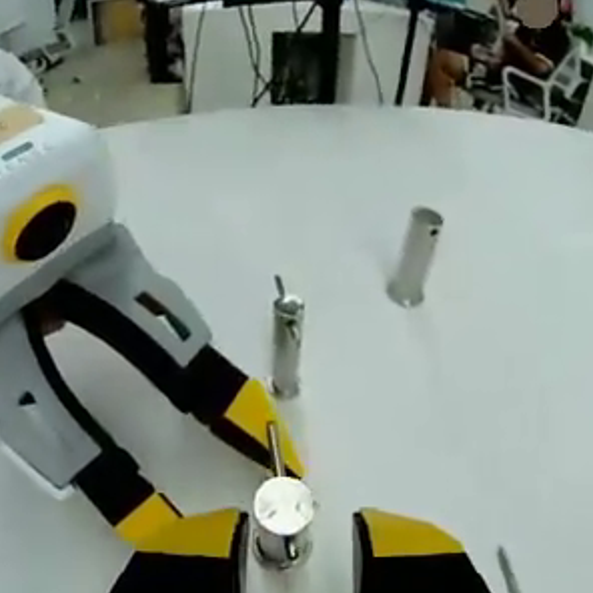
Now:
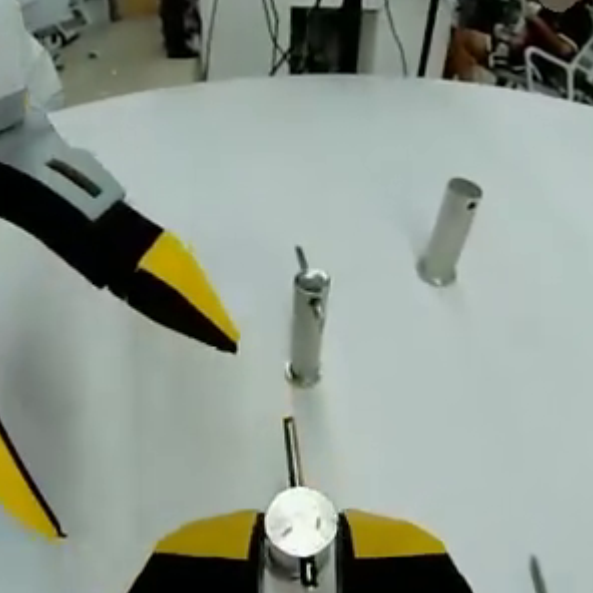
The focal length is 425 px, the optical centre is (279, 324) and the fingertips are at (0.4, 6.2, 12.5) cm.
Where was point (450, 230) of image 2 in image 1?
[416, 255]
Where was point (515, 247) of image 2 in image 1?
[480, 267]
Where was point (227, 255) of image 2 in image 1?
[212, 281]
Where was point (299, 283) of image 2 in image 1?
[278, 307]
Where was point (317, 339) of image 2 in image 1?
[295, 357]
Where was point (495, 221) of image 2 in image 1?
[463, 241]
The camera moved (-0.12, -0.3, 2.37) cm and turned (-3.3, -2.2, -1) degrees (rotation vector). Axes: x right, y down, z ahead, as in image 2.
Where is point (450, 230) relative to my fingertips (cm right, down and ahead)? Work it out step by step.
Same point in image 1: (416, 255)
Lens distortion: too large to triangulate
Depth ~ 21.1 cm
Right of the camera ~ 9.2 cm
Down from the camera ~ -5.0 cm
Offset = (right, down, depth) - fingertips = (9.2, -5.0, 21.1) - (0.4, 6.2, 12.5) = (8.8, -11.2, 8.6) cm
Between the fingers? no
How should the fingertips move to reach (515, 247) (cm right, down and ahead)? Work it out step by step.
Same point in image 1: (480, 267)
Lens distortion: too large to triangulate
Depth ~ 26.5 cm
Right of the camera ~ 16.8 cm
Down from the camera ~ -5.4 cm
Offset = (right, down, depth) - fingertips = (16.8, -5.4, 26.5) - (0.4, 6.2, 12.5) = (16.4, -11.6, 14.0) cm
Between the fingers? no
